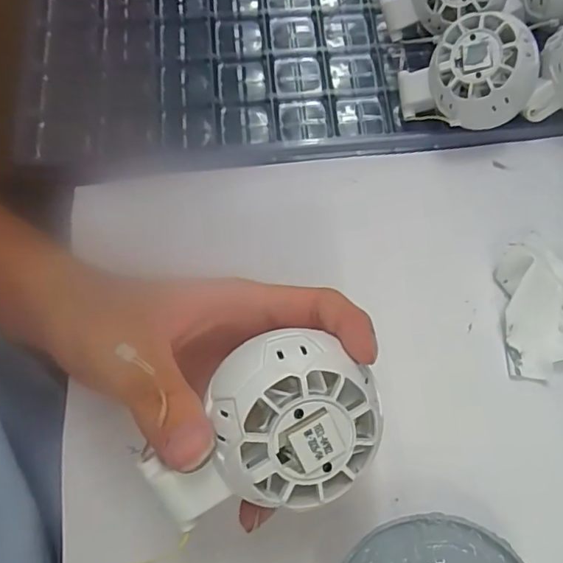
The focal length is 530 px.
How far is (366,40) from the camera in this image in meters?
0.374

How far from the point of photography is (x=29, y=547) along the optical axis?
0.321 meters

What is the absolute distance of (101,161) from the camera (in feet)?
1.166

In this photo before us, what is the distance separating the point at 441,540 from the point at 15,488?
0.777 feet

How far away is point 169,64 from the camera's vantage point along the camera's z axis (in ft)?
1.257

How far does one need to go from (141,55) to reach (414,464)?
0.320 metres

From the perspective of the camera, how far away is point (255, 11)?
1.286ft

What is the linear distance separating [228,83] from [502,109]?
18.1cm

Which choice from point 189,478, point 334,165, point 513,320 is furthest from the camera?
point 334,165

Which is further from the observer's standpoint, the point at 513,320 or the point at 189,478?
the point at 513,320

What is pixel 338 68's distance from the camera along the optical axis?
1.213 feet

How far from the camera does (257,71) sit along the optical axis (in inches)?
14.71

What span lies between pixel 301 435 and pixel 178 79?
0.289 metres

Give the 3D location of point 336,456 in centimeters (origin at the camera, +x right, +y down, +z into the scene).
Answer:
(1.9, 5.9, 17.0)

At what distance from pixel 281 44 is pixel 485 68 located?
149 mm

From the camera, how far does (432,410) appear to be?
27.5 centimetres

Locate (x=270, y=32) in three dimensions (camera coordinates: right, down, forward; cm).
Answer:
(-0.2, -17.0, 38.7)

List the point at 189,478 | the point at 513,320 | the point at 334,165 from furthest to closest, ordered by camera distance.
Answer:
1. the point at 334,165
2. the point at 513,320
3. the point at 189,478

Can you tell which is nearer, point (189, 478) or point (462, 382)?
point (189, 478)

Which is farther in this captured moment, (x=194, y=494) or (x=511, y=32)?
(x=511, y=32)

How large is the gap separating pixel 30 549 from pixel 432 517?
235mm

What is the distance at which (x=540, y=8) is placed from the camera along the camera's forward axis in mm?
335

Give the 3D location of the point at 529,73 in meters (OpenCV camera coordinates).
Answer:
(0.143, -0.118, 0.292)
